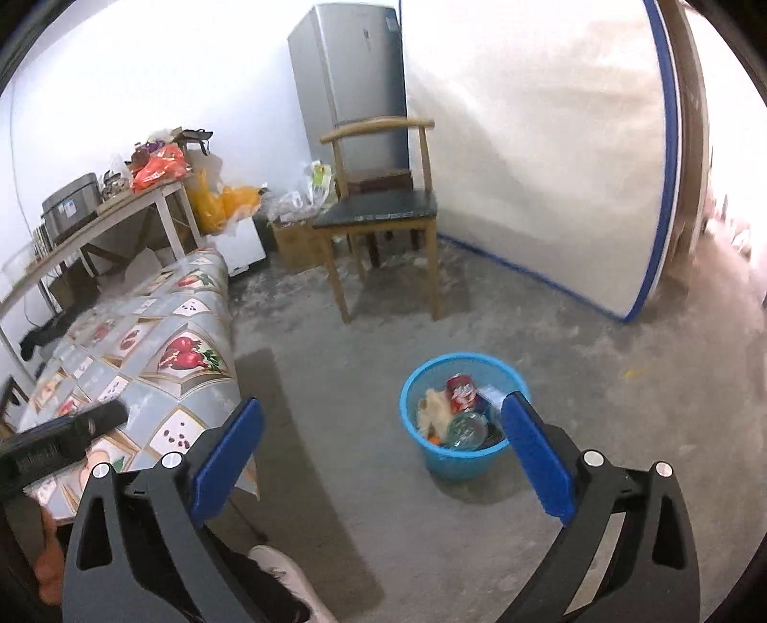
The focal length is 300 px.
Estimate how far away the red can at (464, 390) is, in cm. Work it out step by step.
Actual size ≈ 6.4 cm
Opposite edges: (447, 396), (476, 387)
Apparent size = √((476 - 447)² + (396 - 387)²) = 30 px
Depth = focal length × actual size / apparent size = 300 × 6.4 / 30 = 64.0 cm
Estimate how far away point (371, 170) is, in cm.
151.7
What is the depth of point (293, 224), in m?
1.449
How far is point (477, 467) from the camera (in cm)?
51.8
